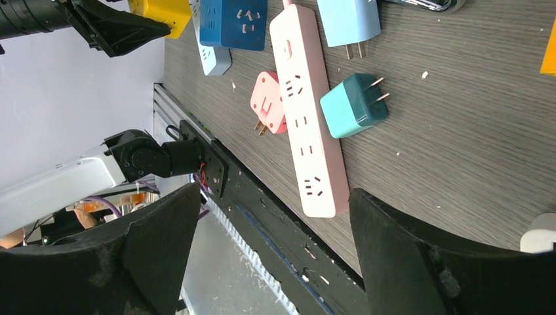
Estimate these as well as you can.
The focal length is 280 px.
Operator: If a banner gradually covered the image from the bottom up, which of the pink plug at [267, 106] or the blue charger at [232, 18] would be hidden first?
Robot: the pink plug
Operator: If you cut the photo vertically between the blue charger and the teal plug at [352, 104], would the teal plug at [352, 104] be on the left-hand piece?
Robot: no
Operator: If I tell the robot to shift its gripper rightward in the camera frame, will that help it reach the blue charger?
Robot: no
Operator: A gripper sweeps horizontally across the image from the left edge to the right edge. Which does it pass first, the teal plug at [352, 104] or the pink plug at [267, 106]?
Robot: the pink plug
